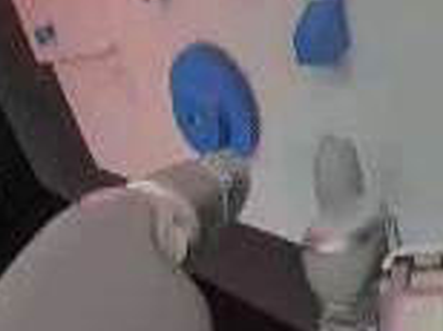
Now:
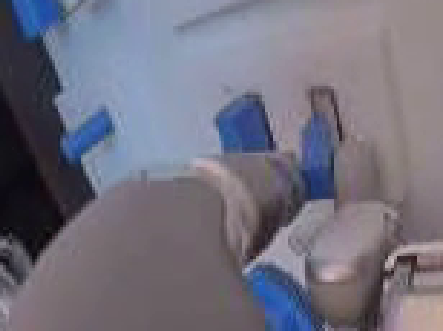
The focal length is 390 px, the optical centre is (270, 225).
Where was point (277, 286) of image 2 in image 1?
[200, 52]
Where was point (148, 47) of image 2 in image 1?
out of view
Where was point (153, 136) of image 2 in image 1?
out of view
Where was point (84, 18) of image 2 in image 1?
out of view
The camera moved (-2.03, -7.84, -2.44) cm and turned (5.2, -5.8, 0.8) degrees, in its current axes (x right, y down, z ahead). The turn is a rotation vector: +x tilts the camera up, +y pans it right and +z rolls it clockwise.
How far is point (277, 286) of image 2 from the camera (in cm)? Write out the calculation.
Match in image 1: (200, 52)
Lens distortion: too large to triangulate
Depth by eye ~ 21.7 cm
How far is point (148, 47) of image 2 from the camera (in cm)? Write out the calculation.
Match in image 1: out of view, so can't triangulate
Depth by eye ~ 19.9 cm
